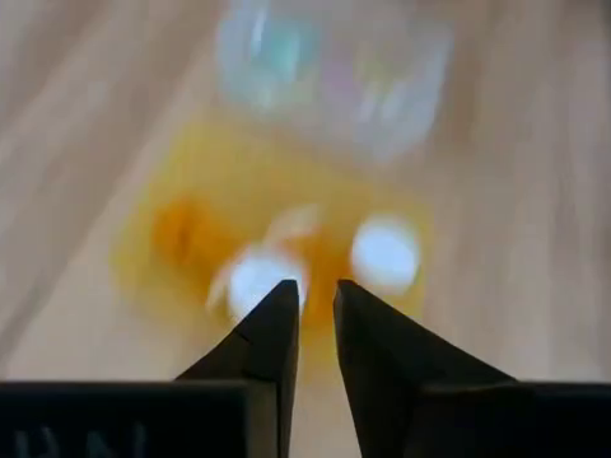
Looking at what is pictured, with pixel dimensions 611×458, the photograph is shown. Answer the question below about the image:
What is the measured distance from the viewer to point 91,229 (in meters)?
0.276

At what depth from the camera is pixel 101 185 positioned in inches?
11.32

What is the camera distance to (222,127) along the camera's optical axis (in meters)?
0.329

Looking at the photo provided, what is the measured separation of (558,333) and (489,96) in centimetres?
22.8

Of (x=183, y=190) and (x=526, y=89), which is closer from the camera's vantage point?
(x=183, y=190)

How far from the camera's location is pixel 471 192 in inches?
14.60

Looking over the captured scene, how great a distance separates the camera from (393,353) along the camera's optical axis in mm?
68

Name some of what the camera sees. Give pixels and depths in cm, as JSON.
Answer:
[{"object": "yellow bin", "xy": [260, 235], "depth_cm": 30.7}]

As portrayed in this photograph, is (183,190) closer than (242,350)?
No

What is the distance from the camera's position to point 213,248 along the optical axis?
0.294 metres

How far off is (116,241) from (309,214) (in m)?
0.143

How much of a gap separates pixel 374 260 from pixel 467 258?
0.311ft

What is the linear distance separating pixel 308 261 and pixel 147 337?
0.125 metres

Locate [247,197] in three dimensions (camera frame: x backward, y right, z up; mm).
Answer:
(-314, -45, 24)

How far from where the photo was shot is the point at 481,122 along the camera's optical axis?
1.319ft

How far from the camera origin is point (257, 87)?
350 mm

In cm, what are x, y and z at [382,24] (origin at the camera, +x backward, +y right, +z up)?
(-41.1, 7.5, 20.1)

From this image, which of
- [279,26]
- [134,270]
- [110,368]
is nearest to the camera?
[110,368]
